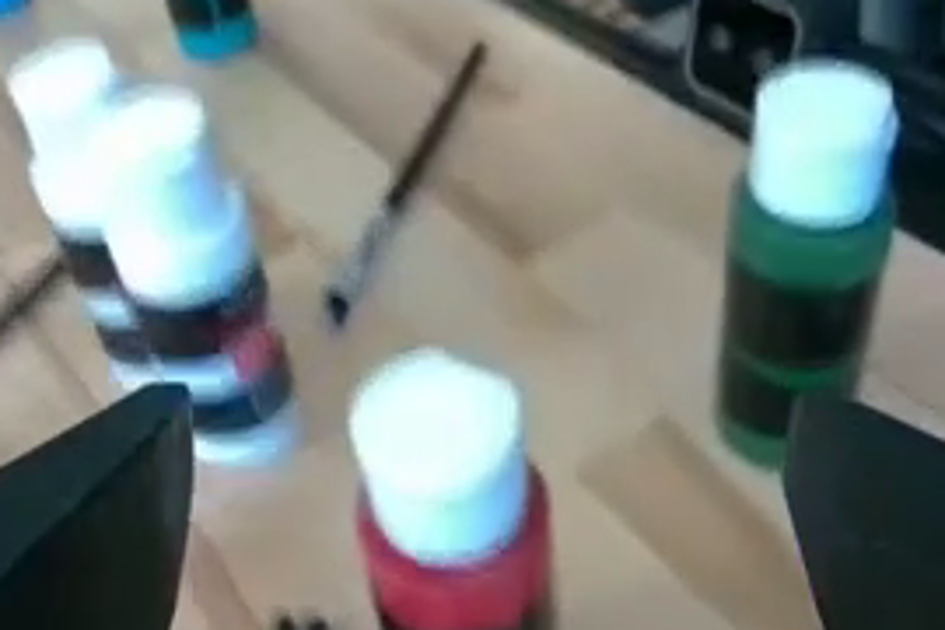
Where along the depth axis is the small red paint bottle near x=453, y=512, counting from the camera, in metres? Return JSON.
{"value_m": 0.173}
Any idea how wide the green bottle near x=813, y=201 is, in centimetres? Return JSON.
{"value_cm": 3.1}
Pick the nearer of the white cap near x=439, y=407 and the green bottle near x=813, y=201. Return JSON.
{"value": "white cap"}
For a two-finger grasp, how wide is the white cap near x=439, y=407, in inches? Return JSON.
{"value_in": 1.0}
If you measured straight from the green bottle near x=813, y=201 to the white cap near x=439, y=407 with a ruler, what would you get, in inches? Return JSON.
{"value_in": 3.8}
